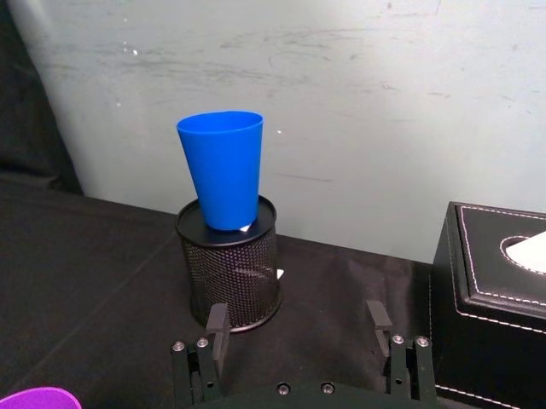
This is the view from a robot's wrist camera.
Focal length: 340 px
How wide should I open the fingers to get around the blue cup at [224, 169]? Roughly is fine. Write numbers in words.

fifty-two millimetres

Along its longest axis, how long is the blue cup at [224, 169]? Roughly is fine. Write numbers in words.

ninety-seven millimetres

How far is the blue cup at [224, 169] from me, looking through this camera? Roughly is fine. Write numbers in words.

two hundred thirty-four millimetres

